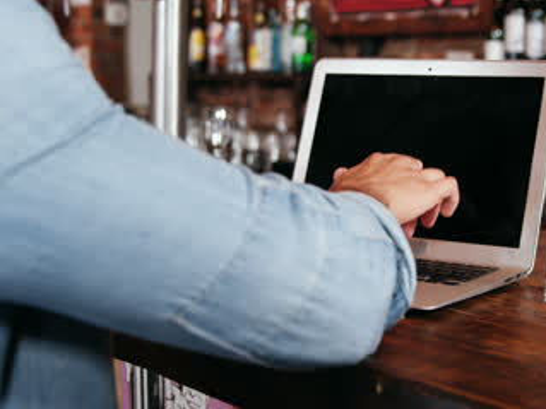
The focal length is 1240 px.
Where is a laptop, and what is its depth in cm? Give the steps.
Location: (447, 139)
Edges: (320, 60), (536, 238)
Span in the image = √((536 - 320)² + (238 - 60)²) = 280 px
Physical span ≈ 34.0 cm
Depth = focal length × physical span / span in the image = 1240 × 34.0 / 280 = 150.6 cm
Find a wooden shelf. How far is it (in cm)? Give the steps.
Location: (245, 77)
Edges: (189, 79), (300, 76)
Span in the image = √((300 - 189)² + (79 - 76)²) = 111 px
Physical span ≈ 32.4 cm
Depth = focal length × physical span / span in the image = 1240 × 32.4 / 111 = 361.9 cm
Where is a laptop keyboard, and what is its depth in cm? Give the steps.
Location: (449, 272)
Edges: (418, 272), (497, 269)
Span in the image = √((497 - 418)² + (272 - 269)²) = 79 px
Physical span ≈ 9.0 cm
Depth = focal length × physical span / span in the image = 1240 × 9.0 / 79 = 141.3 cm
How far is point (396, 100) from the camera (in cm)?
159.6
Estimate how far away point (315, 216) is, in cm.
103.6
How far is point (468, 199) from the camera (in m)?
1.499
